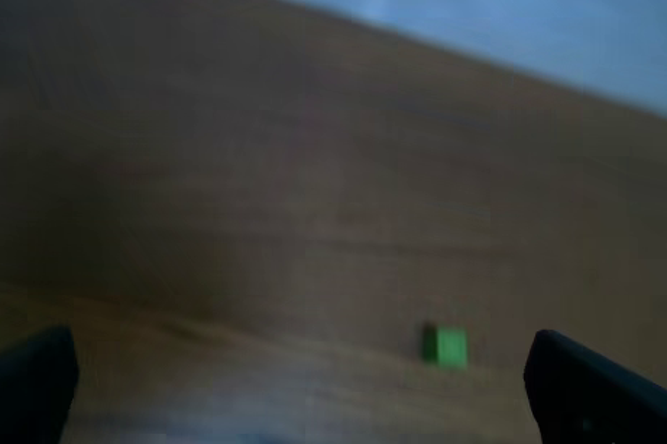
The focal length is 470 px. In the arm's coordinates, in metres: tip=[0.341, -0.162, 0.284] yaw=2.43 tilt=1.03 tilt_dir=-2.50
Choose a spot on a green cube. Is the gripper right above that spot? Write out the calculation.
Green cube: pixel (446, 346)
Where the gripper would land: (184, 422)
Offset right in the picture ≈ 0.217 m
Offset up in the picture ≈ 0.072 m
Picture right, in the arm's axes = (cos(yaw), sin(yaw)) = (cos(2.43), sin(2.43)) = (-0.757, 0.653)
Picture up, in the arm's axes = (-sin(yaw), cos(yaw)) = (-0.653, -0.757)
Move = offset right × picture right + offset up × picture up = 0.217 × (-0.757, 0.653) + 0.072 × (-0.653, -0.757) = (-0.211, 0.087) m
Goal = tip + move = (0.341, -0.162) + (-0.211, 0.087) = (0.130, -0.075) m
Distance to move = √((-0.211)² + 0.087²) = 0.228 m
Lined up (within 0.02 m)? 0.228 ≥ 0.02, so no
